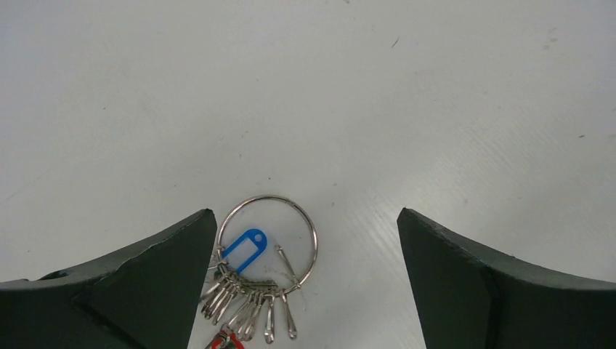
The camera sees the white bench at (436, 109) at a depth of 28 centimeters.
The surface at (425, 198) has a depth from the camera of 26 centimeters.
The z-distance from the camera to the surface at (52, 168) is 30 centimeters.
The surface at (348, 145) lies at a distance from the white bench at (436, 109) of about 8 centimeters.
